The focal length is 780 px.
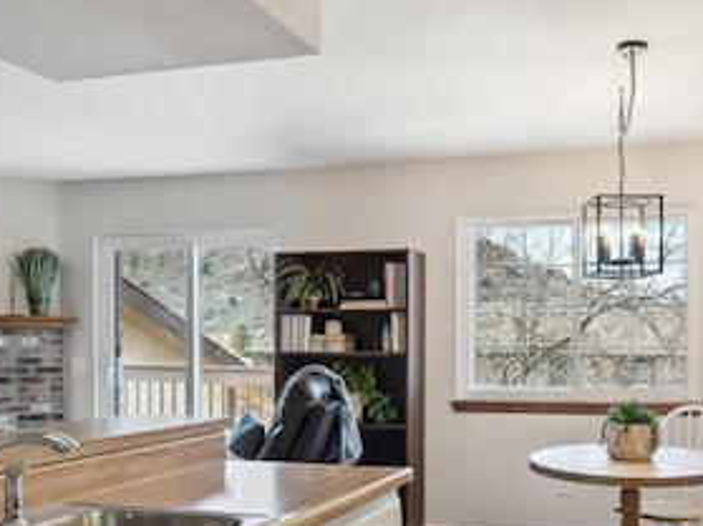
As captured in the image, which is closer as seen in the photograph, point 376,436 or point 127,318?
point 376,436

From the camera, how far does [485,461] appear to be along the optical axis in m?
4.81

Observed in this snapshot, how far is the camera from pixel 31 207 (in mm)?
6383

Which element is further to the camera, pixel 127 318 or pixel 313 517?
pixel 127 318

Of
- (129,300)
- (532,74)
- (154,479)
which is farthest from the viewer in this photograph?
(129,300)

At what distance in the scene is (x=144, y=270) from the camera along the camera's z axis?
6.24m

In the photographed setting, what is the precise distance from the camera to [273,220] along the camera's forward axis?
18.6 ft

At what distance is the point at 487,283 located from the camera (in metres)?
5.01

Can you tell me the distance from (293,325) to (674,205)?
252 cm

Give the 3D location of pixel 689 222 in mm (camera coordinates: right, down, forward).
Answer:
(2006, -245, 4424)

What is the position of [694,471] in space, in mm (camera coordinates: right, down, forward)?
(1365, 832, 2895)

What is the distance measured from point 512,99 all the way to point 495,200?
125 cm

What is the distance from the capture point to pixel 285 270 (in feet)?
17.7

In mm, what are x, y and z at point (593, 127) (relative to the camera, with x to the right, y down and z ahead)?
(1335, -745, 4212)

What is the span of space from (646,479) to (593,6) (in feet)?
5.79

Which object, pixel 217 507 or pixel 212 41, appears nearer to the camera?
pixel 217 507

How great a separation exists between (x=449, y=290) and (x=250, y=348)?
1.62 meters

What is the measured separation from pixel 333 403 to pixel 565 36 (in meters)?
2.12

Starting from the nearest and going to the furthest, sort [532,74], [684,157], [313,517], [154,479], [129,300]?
[313,517]
[154,479]
[532,74]
[684,157]
[129,300]

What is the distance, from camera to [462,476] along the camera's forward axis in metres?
4.87

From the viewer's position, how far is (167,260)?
20.2 ft

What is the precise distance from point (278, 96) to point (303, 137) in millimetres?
738

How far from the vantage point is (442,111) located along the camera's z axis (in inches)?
161
